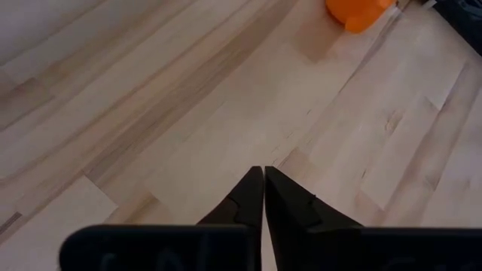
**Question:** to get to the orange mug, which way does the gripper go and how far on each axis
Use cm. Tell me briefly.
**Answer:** To get to the orange mug: 13.5 cm right, 9.9 cm up and 24.6 cm forward.

